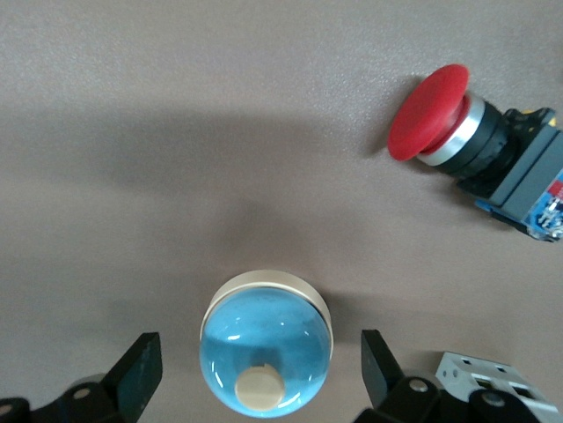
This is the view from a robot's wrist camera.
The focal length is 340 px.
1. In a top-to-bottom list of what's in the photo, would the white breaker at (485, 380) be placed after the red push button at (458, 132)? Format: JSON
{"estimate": "yes"}
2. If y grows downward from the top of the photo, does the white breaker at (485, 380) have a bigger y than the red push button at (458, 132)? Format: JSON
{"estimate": "yes"}
